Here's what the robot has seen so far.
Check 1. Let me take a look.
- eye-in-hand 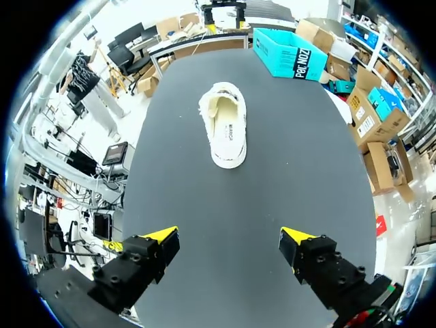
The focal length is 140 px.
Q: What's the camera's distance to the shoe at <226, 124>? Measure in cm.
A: 33.6 centimeters
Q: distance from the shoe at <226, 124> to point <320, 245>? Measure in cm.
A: 32.2 centimeters
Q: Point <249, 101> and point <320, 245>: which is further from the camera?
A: point <249, 101>
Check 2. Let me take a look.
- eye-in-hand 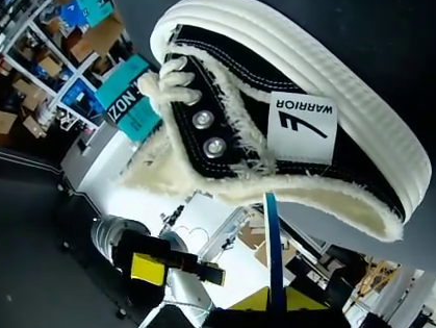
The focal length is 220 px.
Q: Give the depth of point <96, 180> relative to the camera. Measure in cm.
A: 327.6 centimeters
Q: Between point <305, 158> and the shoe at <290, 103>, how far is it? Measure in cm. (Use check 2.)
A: 2.8 centimeters
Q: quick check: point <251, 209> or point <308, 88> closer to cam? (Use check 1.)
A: point <251, 209>
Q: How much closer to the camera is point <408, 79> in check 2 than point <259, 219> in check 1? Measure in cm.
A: 19.9 centimeters
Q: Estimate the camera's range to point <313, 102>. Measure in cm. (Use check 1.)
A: 38.0 centimeters
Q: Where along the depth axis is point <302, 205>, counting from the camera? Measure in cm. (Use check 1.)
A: 27.1 centimeters
